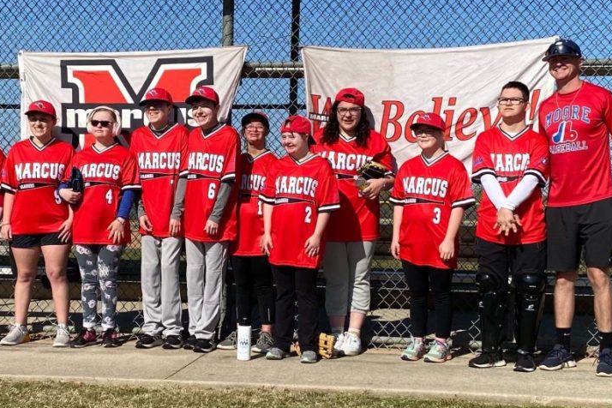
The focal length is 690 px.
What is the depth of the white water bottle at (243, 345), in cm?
479.3
